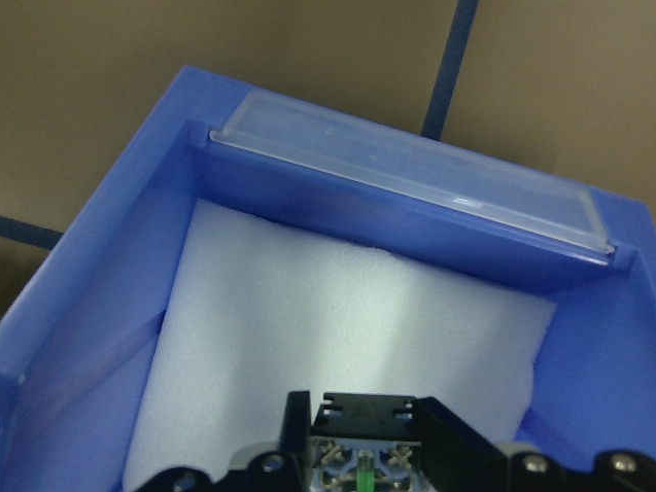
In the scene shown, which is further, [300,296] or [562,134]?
[562,134]

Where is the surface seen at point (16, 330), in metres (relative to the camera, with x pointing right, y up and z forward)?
(-0.072, -0.020, 0.111)

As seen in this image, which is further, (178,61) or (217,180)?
(178,61)

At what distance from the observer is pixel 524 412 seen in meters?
0.224

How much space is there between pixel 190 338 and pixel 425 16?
19.0cm

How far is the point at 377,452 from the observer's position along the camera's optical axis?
0.453 ft

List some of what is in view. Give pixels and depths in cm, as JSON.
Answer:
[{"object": "white foam", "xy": [338, 307], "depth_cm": 21.6}]

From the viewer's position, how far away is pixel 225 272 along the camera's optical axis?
21.2cm

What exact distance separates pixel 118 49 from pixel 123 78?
14 millimetres

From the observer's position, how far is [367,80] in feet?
0.780

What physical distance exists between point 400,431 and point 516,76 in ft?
0.614

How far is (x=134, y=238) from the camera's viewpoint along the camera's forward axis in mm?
149

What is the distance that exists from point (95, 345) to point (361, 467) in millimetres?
87

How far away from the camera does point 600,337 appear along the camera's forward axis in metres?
0.190

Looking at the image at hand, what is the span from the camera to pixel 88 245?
12.9 centimetres

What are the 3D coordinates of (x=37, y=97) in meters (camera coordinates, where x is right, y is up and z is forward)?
(-0.140, 0.072, 0.230)

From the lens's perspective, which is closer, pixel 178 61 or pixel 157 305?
pixel 157 305

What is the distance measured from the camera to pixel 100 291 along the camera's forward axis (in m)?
0.136
